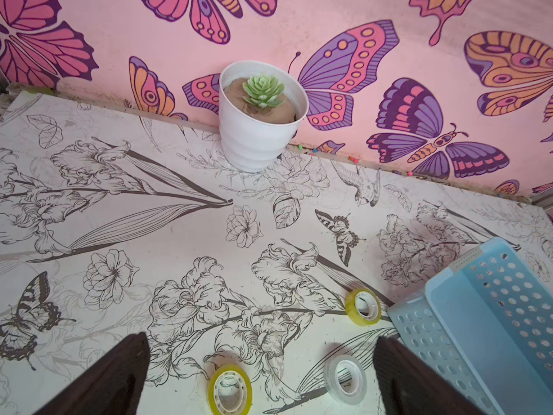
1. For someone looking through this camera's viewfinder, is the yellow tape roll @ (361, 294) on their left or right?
right
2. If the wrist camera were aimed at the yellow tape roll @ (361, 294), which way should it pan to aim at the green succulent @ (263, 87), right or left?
left
